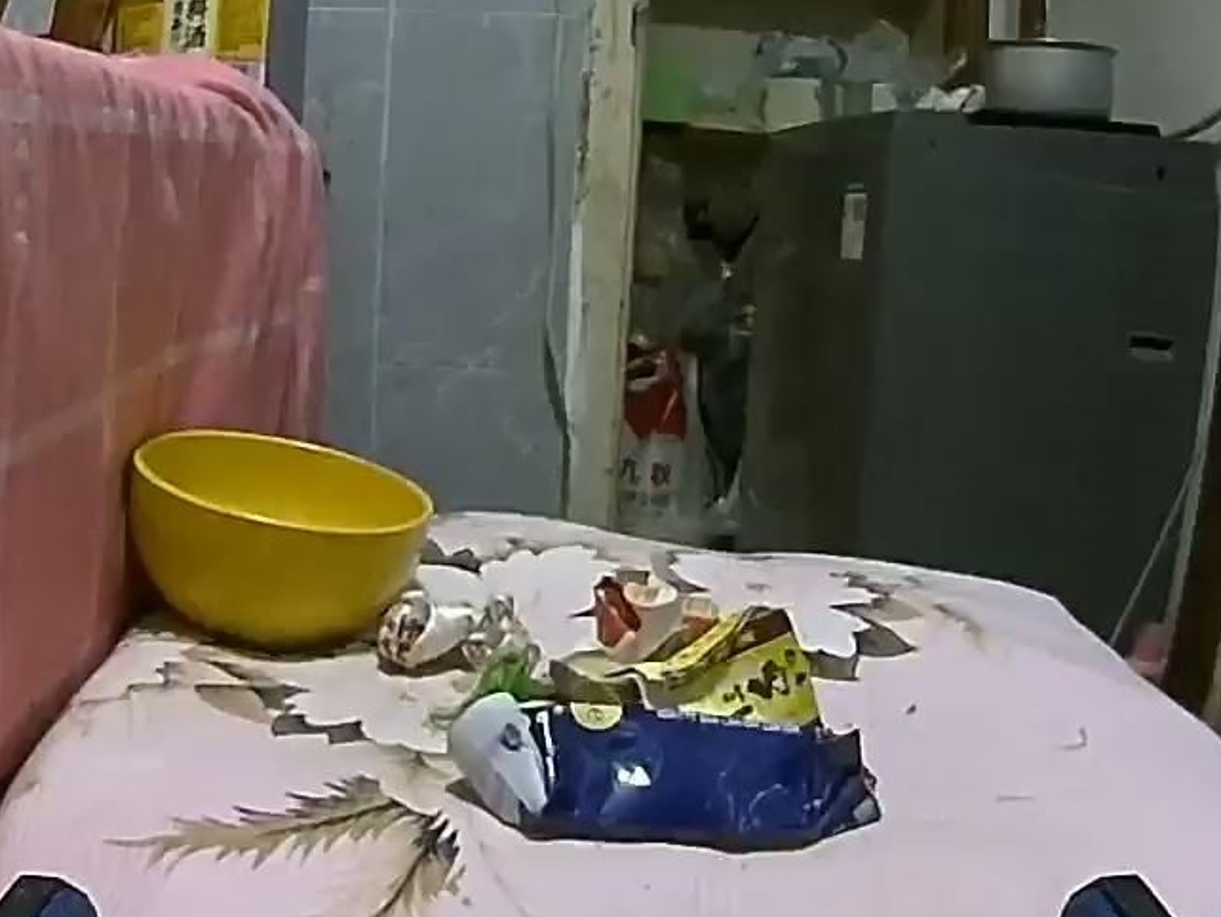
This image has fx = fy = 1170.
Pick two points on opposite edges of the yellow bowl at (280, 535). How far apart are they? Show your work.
True size: about 12.6 cm
Edge pixels: (129, 507), (409, 577)
Apparent size = sqrt((409 - 129)^2 + (577 - 507)^2) = 289 px
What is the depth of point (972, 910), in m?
0.326
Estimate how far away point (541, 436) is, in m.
0.985
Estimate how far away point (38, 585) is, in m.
0.392
